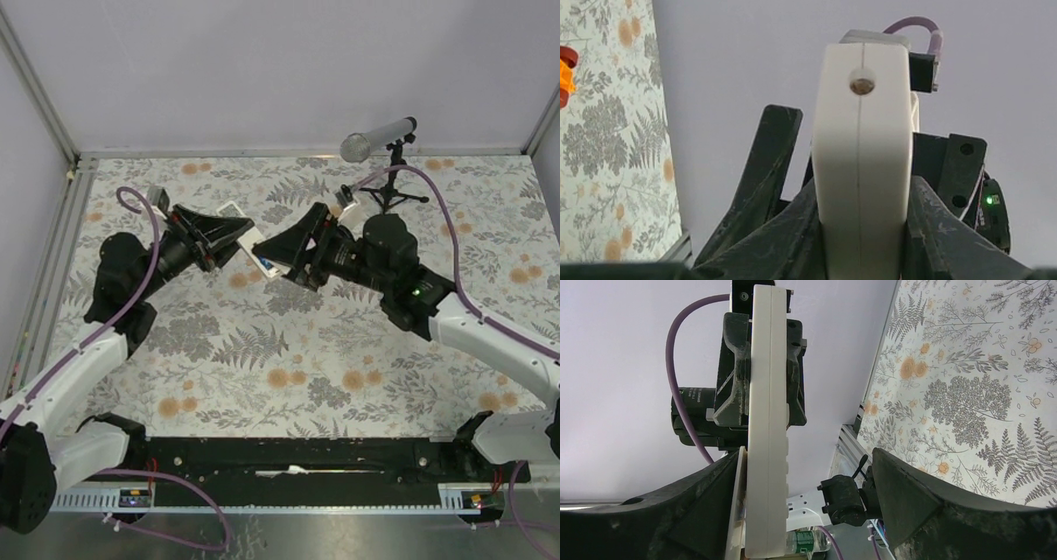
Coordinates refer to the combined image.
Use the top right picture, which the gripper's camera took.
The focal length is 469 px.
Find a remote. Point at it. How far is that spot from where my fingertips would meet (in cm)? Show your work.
Where the fingertips would meet: pixel (871, 184), depth ≈ 14.9 cm
Remote: pixel (863, 174), depth ≈ 9.6 cm
Forward = object depth − fingertip depth = 9.6 − 14.9 = -5.3 cm
Right of the fingertips ≈ -0.1 cm
Down from the fingertips ≈ -0.8 cm
Distance = √(forward² + right² + down²) = √((-5.3)² + (-0.1)² + (-0.8)²) = 5.4 cm
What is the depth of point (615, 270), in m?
0.034
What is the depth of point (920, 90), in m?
0.285
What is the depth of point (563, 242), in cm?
49.1
